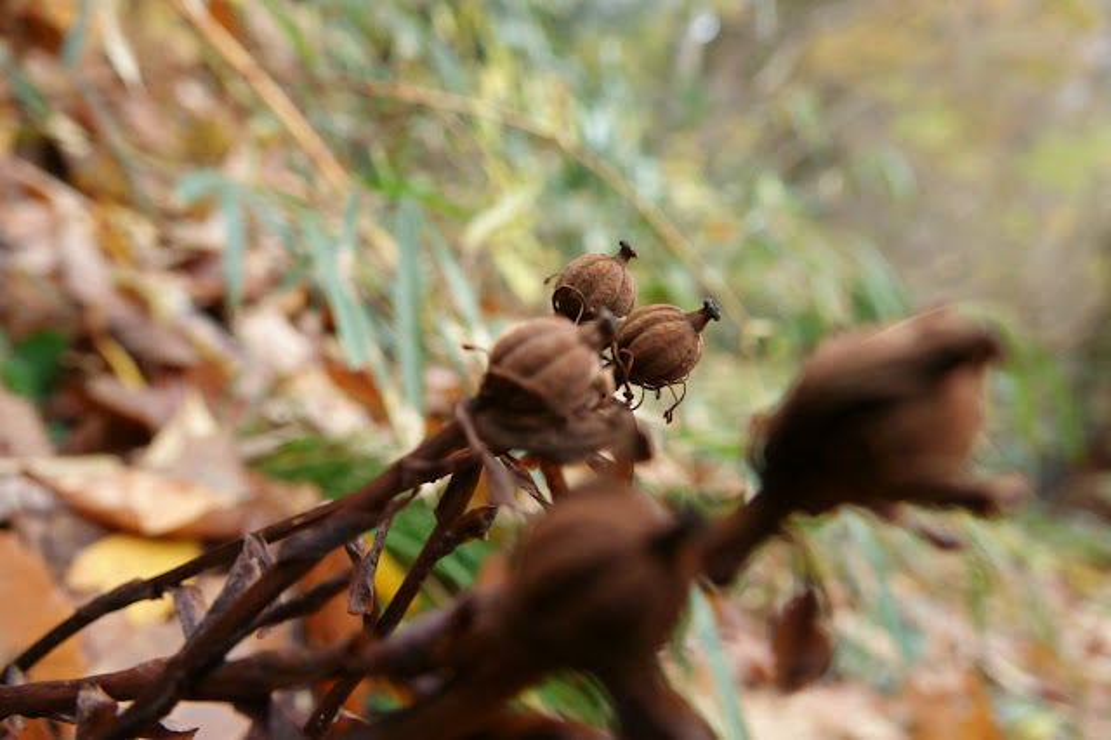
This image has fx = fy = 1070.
Camera-to-dried plant branch @ [580, 158] range? [cm]
Answer:
41.7 cm
Does the gap between the lens and the spot at [512, 633] exceed 4 cm? Answer yes or no.
Answer:
yes
How far is the spot at [374, 270] from me, looking through this camera? [cm]
Answer:
37.2 cm
Looking at this photo, what's the depth of the spot at [110, 416]? [cm]
Answer:
29.3 cm
Estimate how far from the lens the spot at [577, 605] is. [cm]
Answer:
9.1 cm
If I drew a straight line from the dried plant branch @ [580, 158] to the spot at [512, 633], how long would it be? [cm]
Answer:
34.0 cm
What's the straight distance from the spot at [110, 416] over to the spot at [374, 270]? [cm]
Answer:
10.9 cm
